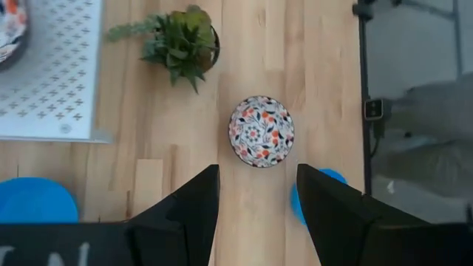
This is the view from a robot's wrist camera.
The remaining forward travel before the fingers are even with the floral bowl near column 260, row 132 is 33.2 cm.
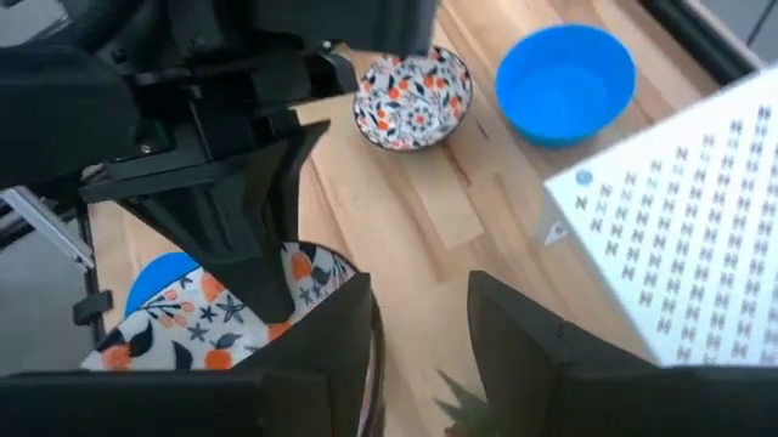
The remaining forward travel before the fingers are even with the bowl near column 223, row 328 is 4.0 cm.
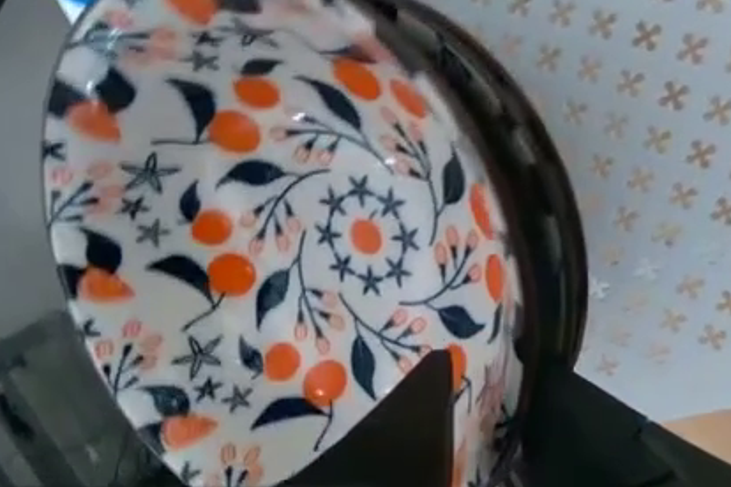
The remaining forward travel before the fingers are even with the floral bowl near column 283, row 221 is 5.9 cm.
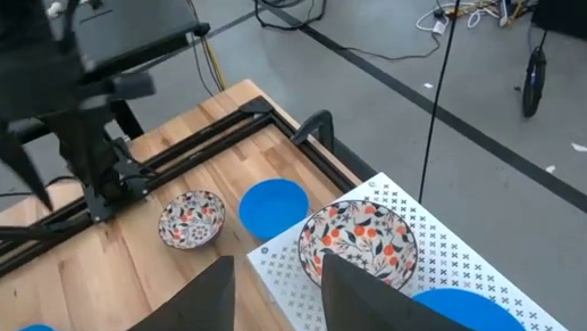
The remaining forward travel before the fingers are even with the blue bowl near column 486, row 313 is 18.1 cm.
